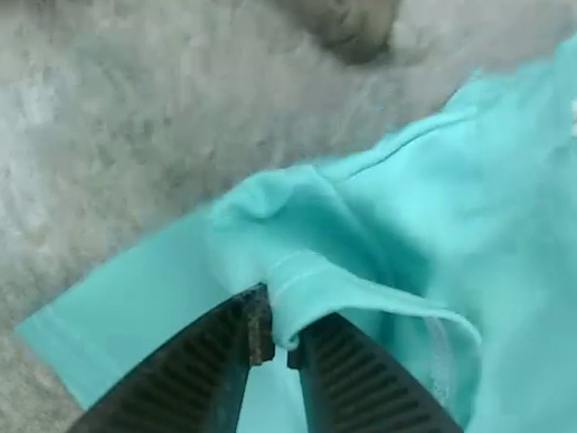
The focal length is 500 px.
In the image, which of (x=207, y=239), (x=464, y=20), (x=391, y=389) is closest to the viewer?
(x=391, y=389)

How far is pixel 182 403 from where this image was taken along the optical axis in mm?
90

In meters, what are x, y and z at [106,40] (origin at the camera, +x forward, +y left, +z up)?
(0.157, 0.055, 0.053)

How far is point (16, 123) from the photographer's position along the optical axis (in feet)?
0.548

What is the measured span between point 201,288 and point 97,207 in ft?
0.149

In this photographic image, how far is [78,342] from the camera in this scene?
0.195 meters

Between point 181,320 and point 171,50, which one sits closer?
point 171,50

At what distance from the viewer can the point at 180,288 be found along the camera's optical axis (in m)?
0.187

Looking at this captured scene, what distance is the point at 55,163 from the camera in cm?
17.2

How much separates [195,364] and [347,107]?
0.097 metres

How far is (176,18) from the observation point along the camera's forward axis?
15.4 centimetres

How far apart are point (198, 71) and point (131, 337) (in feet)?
0.335

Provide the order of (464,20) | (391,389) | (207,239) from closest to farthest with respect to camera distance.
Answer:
(391,389), (464,20), (207,239)

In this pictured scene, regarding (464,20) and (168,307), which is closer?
(464,20)

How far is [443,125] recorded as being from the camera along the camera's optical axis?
15.2 centimetres

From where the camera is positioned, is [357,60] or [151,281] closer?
[357,60]

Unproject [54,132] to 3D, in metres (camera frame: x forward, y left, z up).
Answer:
(0.168, 0.076, 0.027)

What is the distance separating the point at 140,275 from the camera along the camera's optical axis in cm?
18.5

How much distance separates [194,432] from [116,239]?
0.362ft

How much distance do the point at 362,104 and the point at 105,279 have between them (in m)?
0.110

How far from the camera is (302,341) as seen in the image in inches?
4.45

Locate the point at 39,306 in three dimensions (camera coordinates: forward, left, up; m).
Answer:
(0.190, 0.091, -0.033)

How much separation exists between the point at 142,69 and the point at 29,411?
14.3 centimetres
